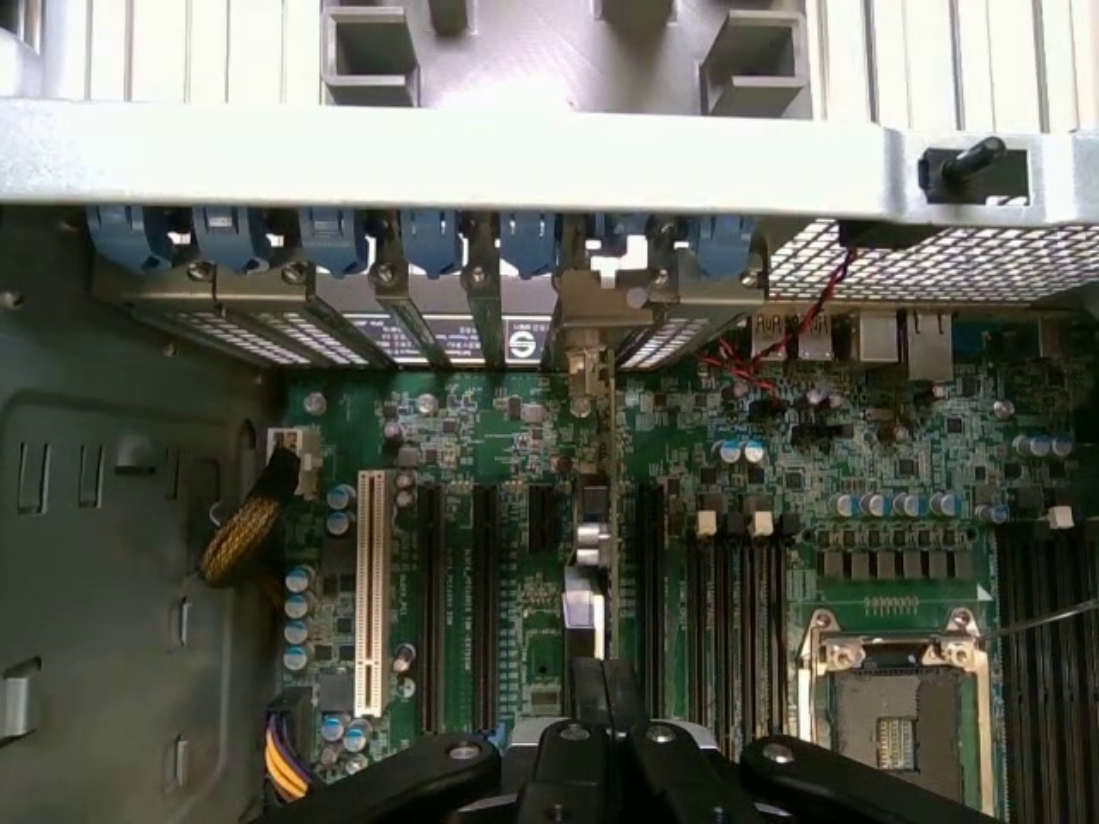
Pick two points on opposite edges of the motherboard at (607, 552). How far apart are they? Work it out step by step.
Actual size ≈ 27.5 cm
Edges: (286, 539), (998, 568)
Size in the image = sqrt((998 - 286)^2 + (568 - 539)^2) = 713 px
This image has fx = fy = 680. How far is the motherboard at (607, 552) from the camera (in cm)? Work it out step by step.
Depth = focal length * actual size / size in the image = 680 * 27.5 / 713 = 26.2 cm
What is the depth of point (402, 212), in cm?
13.4
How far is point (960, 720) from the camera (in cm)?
25.7
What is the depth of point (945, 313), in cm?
23.9
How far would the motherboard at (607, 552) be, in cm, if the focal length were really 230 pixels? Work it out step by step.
Depth = focal length * actual size / size in the image = 230 * 27.5 / 713 = 8.9 cm
